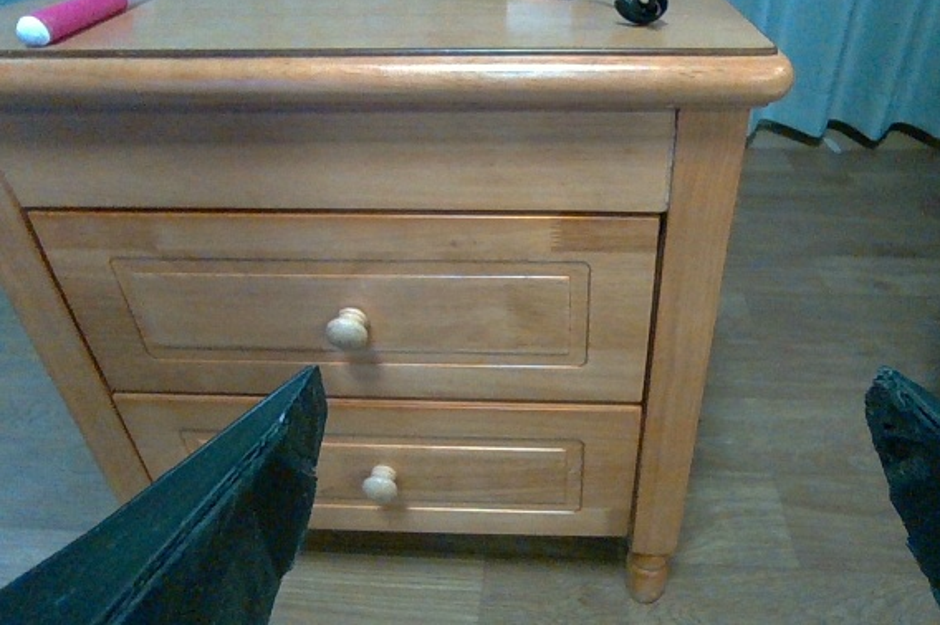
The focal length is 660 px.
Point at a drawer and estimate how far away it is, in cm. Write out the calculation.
Location: (527, 310)
Edges: (69, 303), (651, 309)
Size in pixels = √((651 − 69)² + (309 − 303)²) = 582 px
Physical size ≈ 37.3 cm
Depth = focal length × physical size / size in pixels = 660 × 37.3 / 582 = 42.3 cm
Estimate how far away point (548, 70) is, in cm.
32.1
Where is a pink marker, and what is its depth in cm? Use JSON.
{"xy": [60, 20], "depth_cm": 34.6}
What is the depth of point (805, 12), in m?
1.34
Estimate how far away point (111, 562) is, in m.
0.06
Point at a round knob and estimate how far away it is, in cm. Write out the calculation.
Location: (348, 331)
Edges: (347, 308), (347, 351)
Size in pixels = 351 − 308 = 43 px
Physical size ≈ 2.7 cm
Depth = focal length × physical size / size in pixels = 660 × 2.7 / 43 = 41.4 cm
